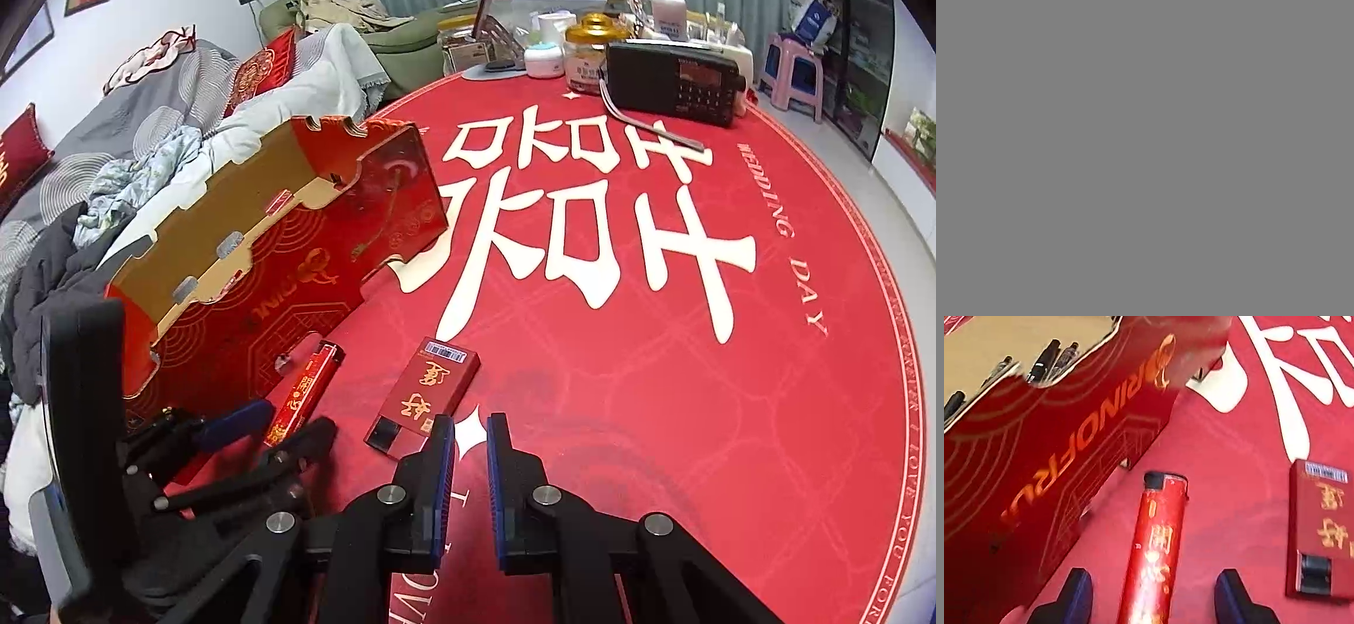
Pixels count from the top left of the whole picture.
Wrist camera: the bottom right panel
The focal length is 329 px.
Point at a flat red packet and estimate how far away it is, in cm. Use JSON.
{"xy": [1323, 529], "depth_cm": 12.9}
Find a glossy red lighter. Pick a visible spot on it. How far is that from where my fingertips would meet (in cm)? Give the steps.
Where the fingertips would meet: at (1151, 580), depth ≈ 13.1 cm
Glossy red lighter: at (1152, 564), depth ≈ 12.1 cm
Ahead = object depth - fingertip depth = 12.1 - 13.1 = -1.0 cm
Right of the fingertips ≈ 0.1 cm
Down from the fingertips ≈ -0.9 cm
Total distance = √(ahead² + right² + down²) = √((-1.0)² + 0.1² + (-0.9)²) = 1.3 cm
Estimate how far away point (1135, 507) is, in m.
0.146
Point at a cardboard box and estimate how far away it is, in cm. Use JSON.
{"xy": [1053, 484], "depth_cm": 9.9}
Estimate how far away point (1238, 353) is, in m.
0.209
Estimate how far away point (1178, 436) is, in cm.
16.7
